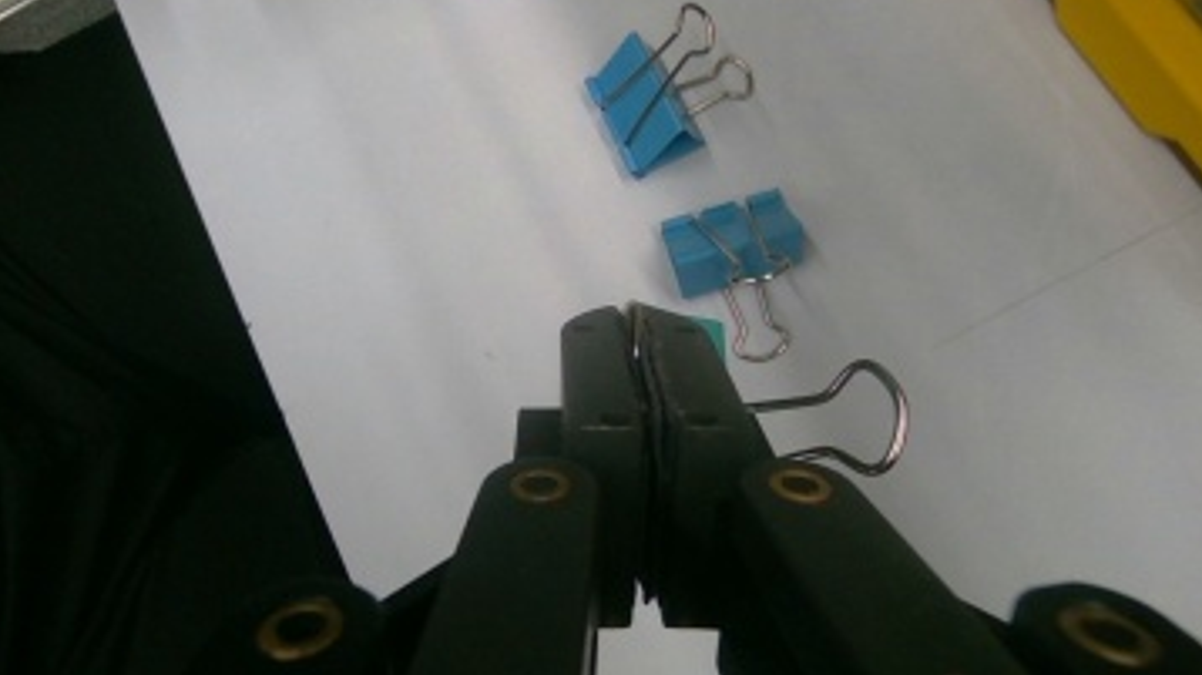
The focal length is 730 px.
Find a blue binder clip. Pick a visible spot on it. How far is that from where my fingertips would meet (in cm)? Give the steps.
Where the fingertips would meet: at (627, 395), depth ≈ 11.2 cm
Blue binder clip: at (632, 88), depth ≈ 25.4 cm
Ahead = object depth − fingertip depth = 25.4 − 11.2 = 14.2 cm
Right of the fingertips ≈ 1.3 cm
Down from the fingertips ≈ -9.8 cm
Straight-line distance = √(ahead² + right² + down²) = √(14.2² + 1.3² + (-9.8)²) = 17.3 cm
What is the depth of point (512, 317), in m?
0.26
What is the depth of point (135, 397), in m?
0.35
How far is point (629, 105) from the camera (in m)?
0.26
